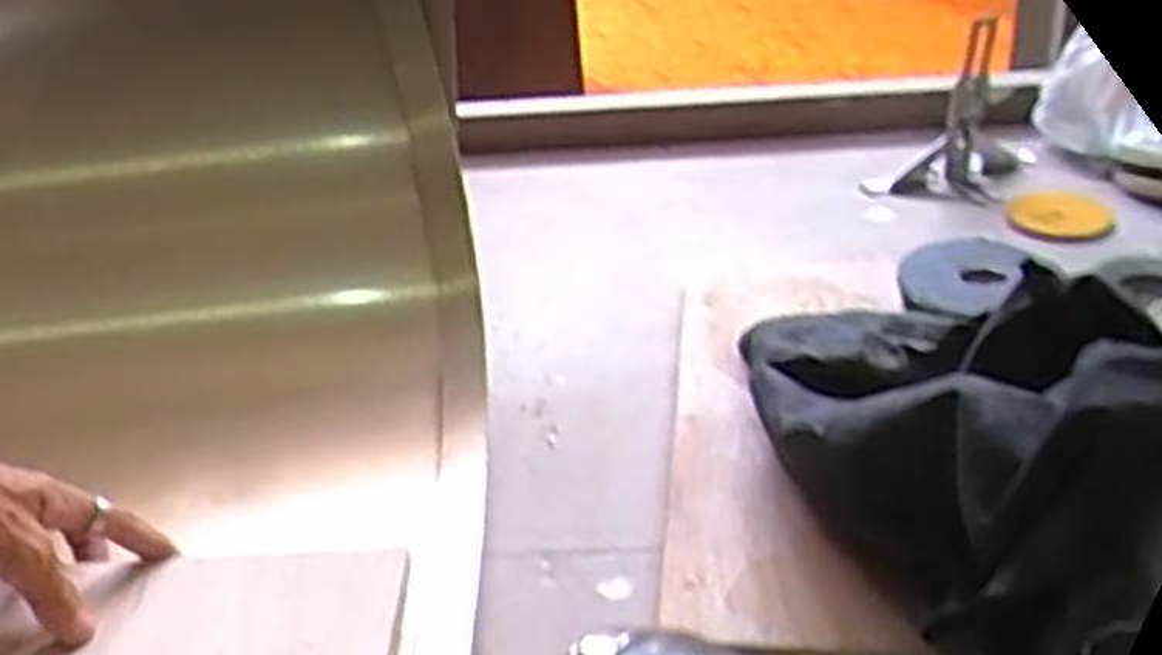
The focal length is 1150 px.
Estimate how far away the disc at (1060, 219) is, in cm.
102.8
